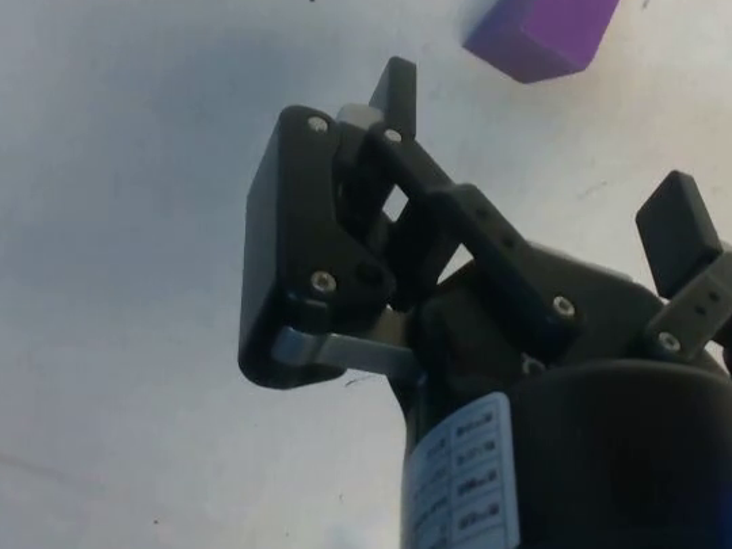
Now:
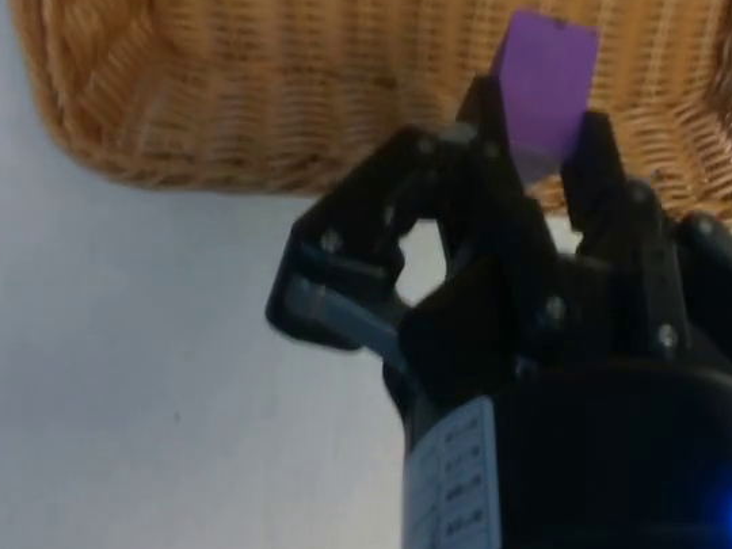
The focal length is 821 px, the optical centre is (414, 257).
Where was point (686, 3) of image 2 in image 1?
out of view
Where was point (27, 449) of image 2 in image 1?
out of view
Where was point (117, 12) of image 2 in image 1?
out of view
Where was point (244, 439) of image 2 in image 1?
[376, 34]
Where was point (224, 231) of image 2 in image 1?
out of view
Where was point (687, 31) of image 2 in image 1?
out of view
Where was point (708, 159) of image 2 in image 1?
out of view
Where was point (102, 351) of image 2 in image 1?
out of view
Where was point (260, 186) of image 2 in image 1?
out of view
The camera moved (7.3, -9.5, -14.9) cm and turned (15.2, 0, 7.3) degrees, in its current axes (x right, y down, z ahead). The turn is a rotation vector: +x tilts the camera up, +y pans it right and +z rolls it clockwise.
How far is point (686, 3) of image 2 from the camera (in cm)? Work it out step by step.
Match in image 1: out of view, so can't triangulate
Estimated depth ~ 33.8 cm
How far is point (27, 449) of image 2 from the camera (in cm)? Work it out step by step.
Match in image 1: out of view, so can't triangulate
Estimated depth ~ 43.2 cm
